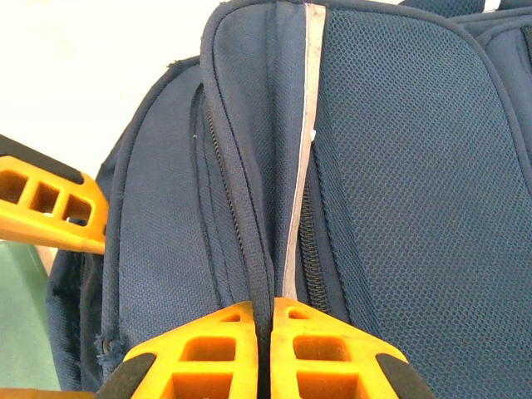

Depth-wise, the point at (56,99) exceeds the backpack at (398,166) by 170 millimeters.
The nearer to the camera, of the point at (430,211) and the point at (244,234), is the point at (244,234).
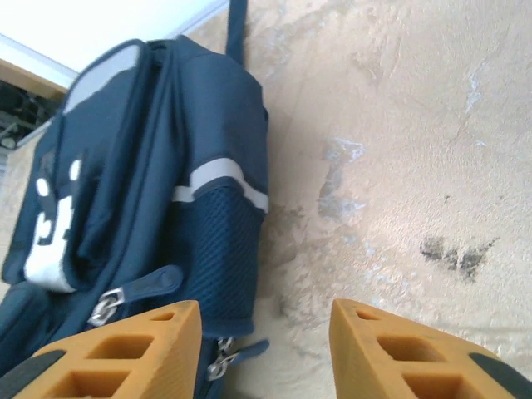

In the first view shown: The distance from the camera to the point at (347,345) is 67 millimeters.
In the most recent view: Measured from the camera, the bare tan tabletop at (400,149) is 196 millimeters away.
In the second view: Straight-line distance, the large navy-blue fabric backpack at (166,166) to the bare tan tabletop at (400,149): 140 millimeters.
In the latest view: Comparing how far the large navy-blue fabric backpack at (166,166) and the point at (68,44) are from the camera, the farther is the point at (68,44).
